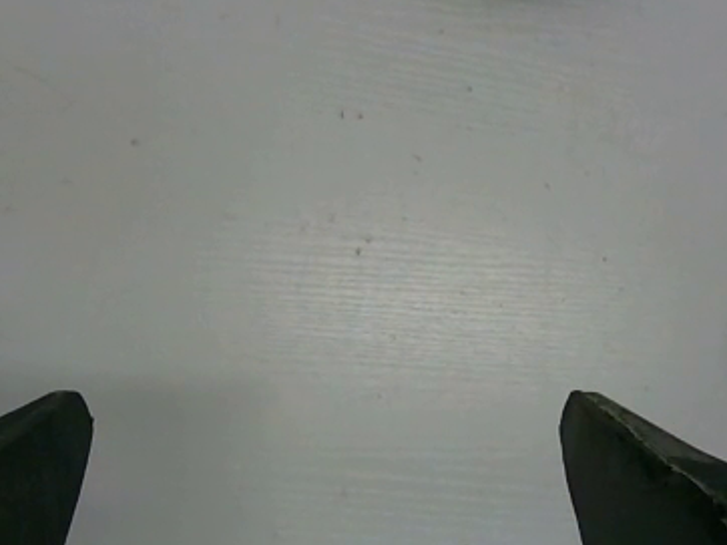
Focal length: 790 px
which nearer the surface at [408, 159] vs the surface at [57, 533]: the surface at [57, 533]
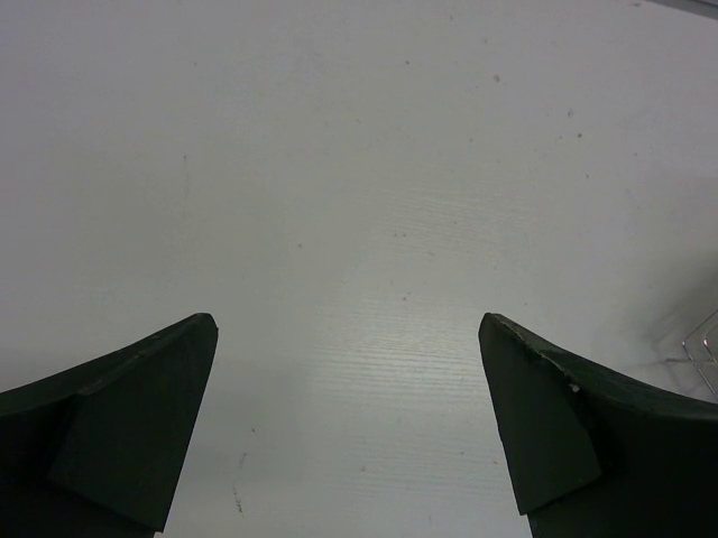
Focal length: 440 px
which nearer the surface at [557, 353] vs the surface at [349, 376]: the surface at [557, 353]
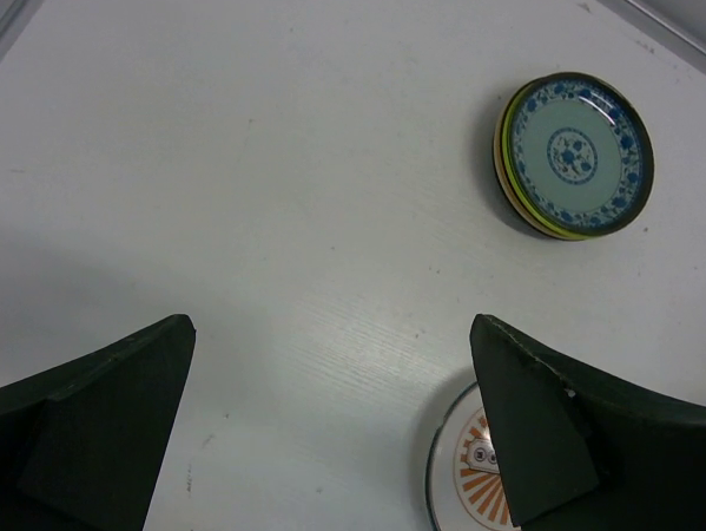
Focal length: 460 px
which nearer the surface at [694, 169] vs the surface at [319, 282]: the surface at [319, 282]
